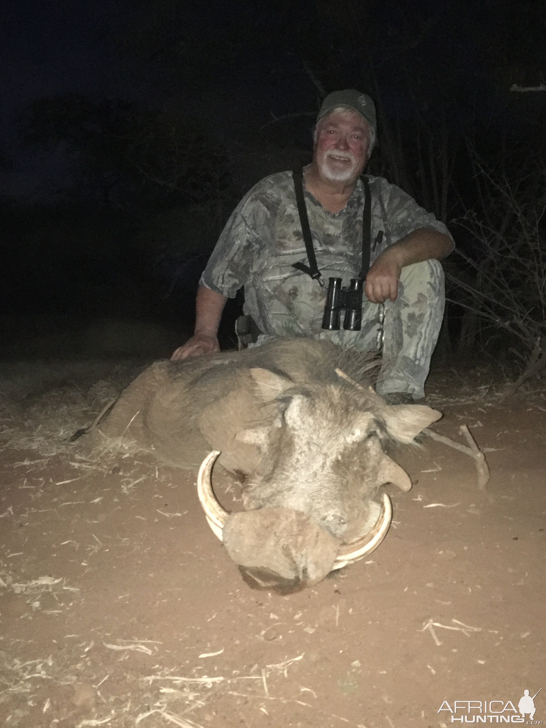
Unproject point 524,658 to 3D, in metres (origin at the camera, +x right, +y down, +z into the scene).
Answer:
(0.64, 0.75, 1.50)

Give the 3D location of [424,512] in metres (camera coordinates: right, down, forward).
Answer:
(0.58, 0.57, 2.25)

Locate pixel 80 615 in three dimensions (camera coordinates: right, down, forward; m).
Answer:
(-0.55, 0.71, 1.67)

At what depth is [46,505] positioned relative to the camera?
2.31m

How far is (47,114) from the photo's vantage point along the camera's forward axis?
9.10m

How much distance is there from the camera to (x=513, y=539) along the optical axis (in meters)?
2.02

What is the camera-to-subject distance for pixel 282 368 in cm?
240

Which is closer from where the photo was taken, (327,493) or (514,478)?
(327,493)

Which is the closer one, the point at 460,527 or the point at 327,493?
the point at 327,493

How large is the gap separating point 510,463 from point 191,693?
1761 millimetres

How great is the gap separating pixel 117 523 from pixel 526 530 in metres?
1.46

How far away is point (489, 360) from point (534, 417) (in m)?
2.77

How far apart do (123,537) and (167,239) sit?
827 cm

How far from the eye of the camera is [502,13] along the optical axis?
523 cm

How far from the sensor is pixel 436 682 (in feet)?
4.75

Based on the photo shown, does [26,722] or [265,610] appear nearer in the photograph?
[26,722]

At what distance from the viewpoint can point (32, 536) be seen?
6.84 feet

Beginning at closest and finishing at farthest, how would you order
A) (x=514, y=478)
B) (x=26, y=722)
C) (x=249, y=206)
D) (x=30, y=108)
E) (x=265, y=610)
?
1. (x=26, y=722)
2. (x=265, y=610)
3. (x=514, y=478)
4. (x=249, y=206)
5. (x=30, y=108)

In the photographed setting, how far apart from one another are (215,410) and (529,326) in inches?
122

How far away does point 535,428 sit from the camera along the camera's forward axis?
2.98 metres

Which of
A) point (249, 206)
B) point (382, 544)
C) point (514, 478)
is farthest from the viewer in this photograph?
point (249, 206)

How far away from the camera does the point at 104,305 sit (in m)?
13.5

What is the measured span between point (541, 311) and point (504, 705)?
466 cm
